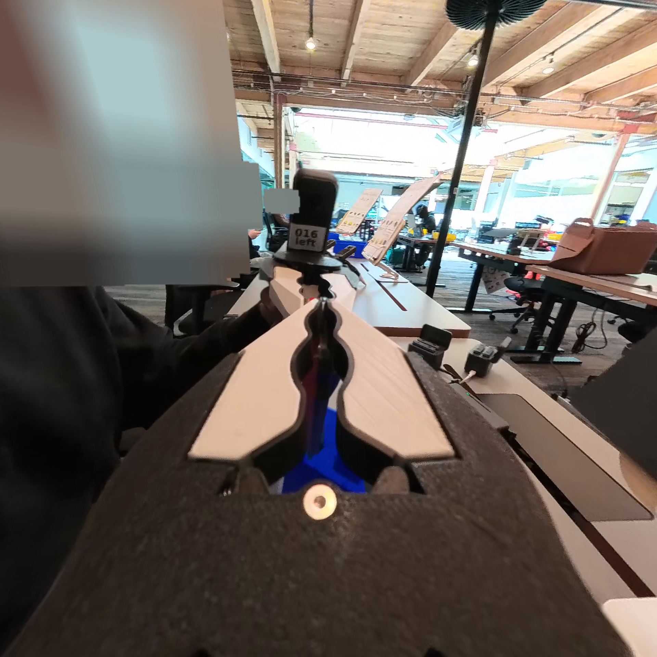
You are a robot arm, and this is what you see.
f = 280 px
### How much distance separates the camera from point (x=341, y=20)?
I'd estimate 3.806 metres.

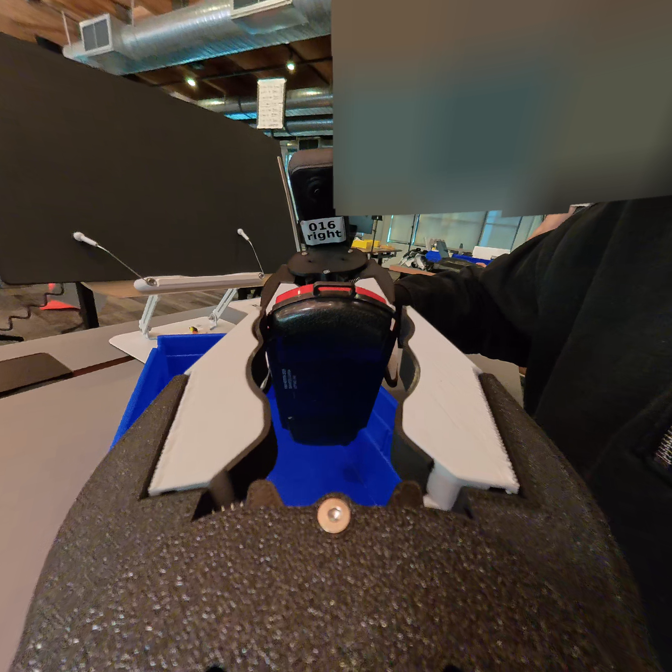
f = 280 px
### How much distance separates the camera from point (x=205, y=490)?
I'd estimate 0.060 metres.

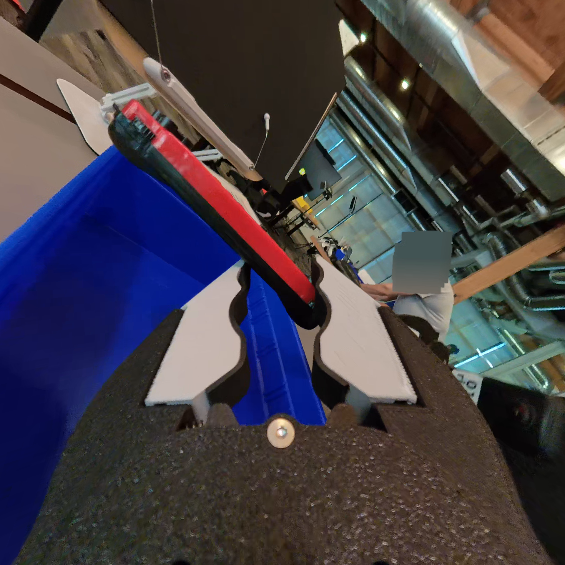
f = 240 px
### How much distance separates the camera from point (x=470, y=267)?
I'd estimate 4.353 metres.

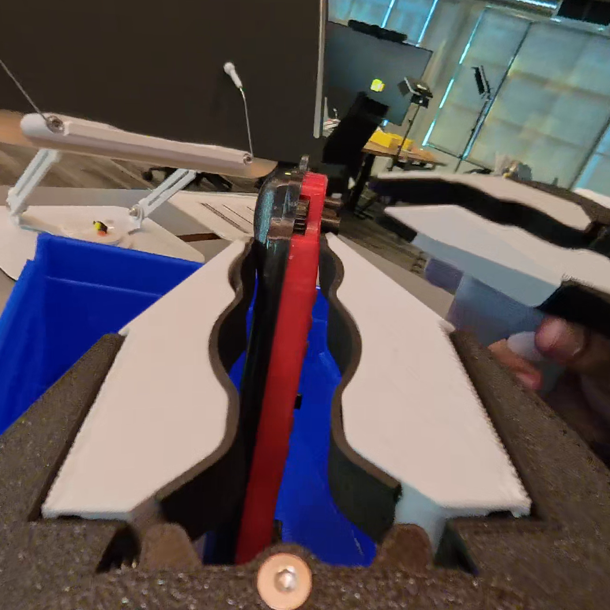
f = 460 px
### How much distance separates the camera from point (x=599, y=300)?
I'd estimate 0.161 metres.

